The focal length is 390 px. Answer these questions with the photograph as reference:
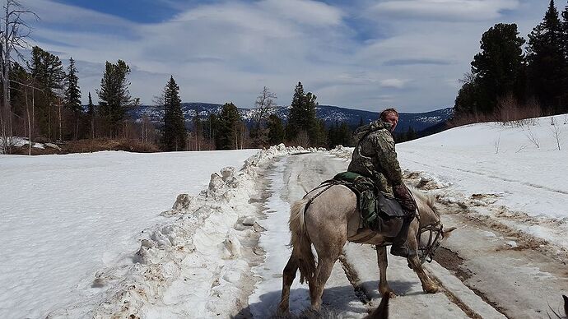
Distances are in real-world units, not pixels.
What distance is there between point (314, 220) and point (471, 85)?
58.6m

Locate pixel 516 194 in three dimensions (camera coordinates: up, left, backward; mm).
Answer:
(-840, -5585, -9430)

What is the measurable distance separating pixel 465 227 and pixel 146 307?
6178 mm

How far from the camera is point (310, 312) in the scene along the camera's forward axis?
429 centimetres

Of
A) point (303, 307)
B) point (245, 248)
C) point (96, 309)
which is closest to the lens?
point (96, 309)

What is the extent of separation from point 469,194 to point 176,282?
7991 mm

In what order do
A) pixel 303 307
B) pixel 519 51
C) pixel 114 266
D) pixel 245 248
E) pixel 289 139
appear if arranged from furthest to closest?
pixel 289 139 → pixel 519 51 → pixel 245 248 → pixel 114 266 → pixel 303 307

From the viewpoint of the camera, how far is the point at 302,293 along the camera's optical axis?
517 centimetres

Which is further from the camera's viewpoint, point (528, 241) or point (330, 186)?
point (528, 241)

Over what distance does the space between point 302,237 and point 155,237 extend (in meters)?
3.07

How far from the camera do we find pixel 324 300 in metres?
5.00

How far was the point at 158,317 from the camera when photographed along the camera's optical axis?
4.28m

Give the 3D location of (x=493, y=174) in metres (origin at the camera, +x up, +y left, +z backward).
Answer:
(-0.50, -6.88, -12.89)

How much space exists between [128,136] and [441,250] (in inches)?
1941

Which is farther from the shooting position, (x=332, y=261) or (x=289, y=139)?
(x=289, y=139)

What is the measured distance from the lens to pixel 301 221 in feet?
14.3

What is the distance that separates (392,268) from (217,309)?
2.84 metres

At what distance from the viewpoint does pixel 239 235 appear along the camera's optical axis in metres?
7.68

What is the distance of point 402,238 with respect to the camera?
4891mm

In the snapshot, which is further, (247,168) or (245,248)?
(247,168)

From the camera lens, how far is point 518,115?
34094 mm

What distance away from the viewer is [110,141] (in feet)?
139

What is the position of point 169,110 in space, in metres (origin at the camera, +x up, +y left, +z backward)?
(8.23, 19.28, -65.94)
